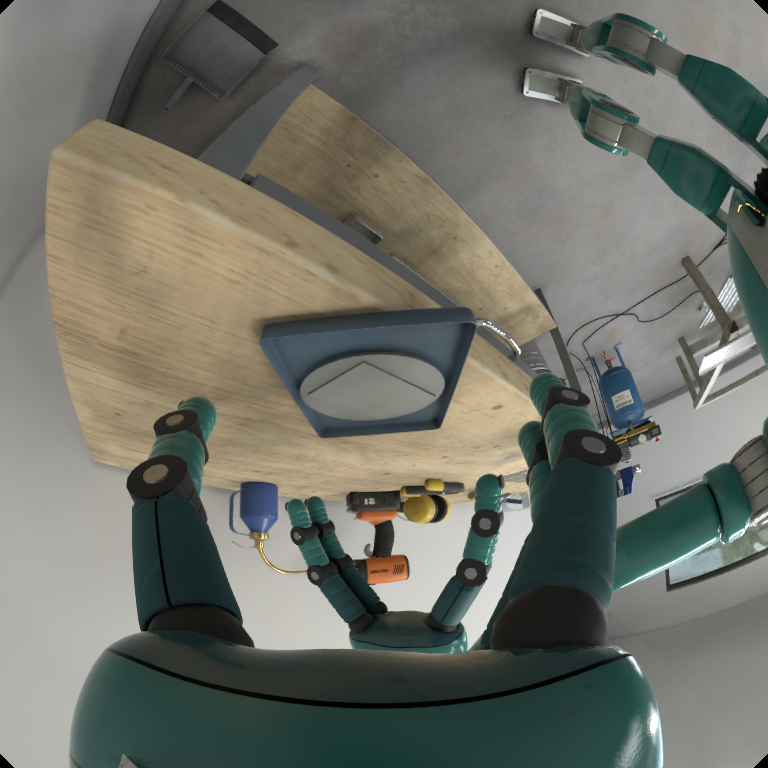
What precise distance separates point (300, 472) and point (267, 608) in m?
0.405

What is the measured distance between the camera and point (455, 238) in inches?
34.25

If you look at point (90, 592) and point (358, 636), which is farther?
point (90, 592)

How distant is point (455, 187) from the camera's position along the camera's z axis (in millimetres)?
943

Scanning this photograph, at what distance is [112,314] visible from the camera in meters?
0.140

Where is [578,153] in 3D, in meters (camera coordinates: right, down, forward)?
(0.676, -0.801, 0.768)

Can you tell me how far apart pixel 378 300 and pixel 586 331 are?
2077 mm

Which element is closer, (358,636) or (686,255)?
(358,636)

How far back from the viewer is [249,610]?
1.809 ft

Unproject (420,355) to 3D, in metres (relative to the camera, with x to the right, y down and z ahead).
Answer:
(0.024, -0.019, 0.210)

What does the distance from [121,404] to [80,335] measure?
0.391 feet

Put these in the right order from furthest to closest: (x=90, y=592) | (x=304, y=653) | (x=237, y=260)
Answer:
(x=90, y=592)
(x=237, y=260)
(x=304, y=653)

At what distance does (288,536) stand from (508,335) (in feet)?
2.212

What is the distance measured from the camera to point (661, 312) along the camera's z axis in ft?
5.147

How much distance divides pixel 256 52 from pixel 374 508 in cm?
121.7

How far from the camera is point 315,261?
0.140 m

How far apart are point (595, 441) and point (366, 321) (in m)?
0.123

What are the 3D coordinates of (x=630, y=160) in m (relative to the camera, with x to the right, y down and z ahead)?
(0.923, -0.837, 0.740)

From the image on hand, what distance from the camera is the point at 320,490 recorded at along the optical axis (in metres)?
0.670

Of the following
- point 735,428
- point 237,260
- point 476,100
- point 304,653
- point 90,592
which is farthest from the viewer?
point 735,428

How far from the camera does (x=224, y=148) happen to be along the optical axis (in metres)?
0.204

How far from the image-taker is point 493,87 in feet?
1.992

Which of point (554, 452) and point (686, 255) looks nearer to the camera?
point (554, 452)
